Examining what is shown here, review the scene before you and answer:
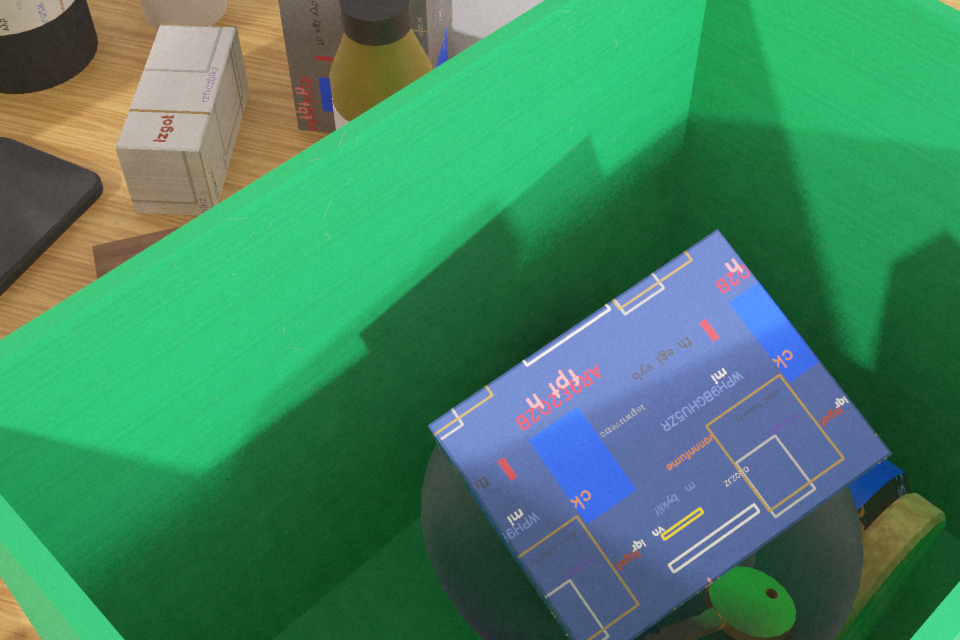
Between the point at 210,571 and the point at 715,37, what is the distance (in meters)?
0.257

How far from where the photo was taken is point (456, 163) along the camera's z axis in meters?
0.381

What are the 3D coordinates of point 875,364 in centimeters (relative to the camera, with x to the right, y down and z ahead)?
(15.4, 1.7, 47.9)

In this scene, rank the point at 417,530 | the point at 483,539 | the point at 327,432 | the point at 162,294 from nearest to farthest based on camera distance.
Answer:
1. the point at 162,294
2. the point at 483,539
3. the point at 327,432
4. the point at 417,530

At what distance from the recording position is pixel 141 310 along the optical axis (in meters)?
0.315

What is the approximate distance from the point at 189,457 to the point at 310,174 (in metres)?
0.096

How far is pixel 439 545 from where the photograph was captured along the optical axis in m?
0.381

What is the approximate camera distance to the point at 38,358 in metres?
0.298

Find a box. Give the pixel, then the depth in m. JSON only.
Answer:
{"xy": [184, 120], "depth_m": 0.602}

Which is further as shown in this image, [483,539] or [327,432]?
[327,432]

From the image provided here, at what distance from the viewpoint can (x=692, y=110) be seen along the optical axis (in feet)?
1.558

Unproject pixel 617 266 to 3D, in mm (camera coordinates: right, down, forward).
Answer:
(57, -22, 511)

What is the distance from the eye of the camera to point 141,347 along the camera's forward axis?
32.3 centimetres

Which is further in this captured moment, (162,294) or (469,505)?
(469,505)

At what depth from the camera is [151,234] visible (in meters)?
0.588

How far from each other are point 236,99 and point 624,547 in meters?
0.407

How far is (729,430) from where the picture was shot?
0.338 meters

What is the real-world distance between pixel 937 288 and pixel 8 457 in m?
0.308
